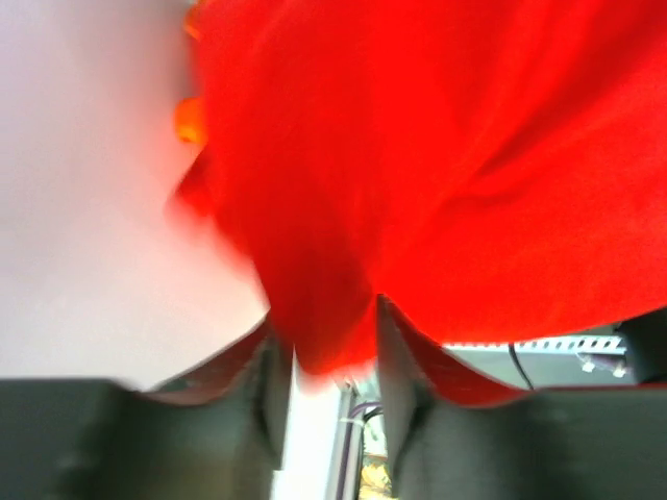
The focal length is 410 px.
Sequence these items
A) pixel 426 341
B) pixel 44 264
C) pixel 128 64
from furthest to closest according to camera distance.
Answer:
pixel 128 64 → pixel 44 264 → pixel 426 341

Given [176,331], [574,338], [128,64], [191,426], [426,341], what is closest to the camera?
[191,426]

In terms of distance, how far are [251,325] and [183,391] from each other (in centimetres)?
26.4

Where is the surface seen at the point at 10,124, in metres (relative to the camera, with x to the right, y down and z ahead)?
(-0.117, -0.046, 0.144)

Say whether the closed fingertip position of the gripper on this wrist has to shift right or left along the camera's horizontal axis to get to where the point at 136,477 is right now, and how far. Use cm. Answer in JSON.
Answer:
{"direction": "left", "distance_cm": 1.9}

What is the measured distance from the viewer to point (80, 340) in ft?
0.563

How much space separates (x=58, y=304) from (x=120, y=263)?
0.117 feet

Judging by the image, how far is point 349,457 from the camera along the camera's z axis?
0.520 metres

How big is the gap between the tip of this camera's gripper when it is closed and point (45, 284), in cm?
11.3

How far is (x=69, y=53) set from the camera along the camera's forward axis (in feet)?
0.547

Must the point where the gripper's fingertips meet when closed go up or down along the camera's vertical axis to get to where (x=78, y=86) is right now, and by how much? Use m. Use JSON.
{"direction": "up", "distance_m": 0.088}

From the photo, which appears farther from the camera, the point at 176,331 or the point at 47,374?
the point at 176,331

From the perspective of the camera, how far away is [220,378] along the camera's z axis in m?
0.075

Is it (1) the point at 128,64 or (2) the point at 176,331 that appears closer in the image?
(1) the point at 128,64

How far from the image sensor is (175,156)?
0.761 feet

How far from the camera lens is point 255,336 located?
102 millimetres

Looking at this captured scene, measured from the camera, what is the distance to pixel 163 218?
222 mm

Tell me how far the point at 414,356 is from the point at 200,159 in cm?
20.4

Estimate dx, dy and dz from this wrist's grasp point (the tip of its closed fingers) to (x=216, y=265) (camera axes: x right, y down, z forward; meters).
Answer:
(-0.081, -0.010, 0.124)

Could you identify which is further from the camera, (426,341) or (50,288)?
(50,288)

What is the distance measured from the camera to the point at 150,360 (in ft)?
0.696

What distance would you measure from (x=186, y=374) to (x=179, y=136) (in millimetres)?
190

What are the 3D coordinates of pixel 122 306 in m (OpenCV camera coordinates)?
(-0.104, 0.026, 0.194)

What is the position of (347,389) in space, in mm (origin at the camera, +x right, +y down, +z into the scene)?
(11, 183, 542)

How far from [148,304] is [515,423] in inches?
8.16

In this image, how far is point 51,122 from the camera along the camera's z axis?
160mm

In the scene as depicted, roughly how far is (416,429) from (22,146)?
16.6 centimetres
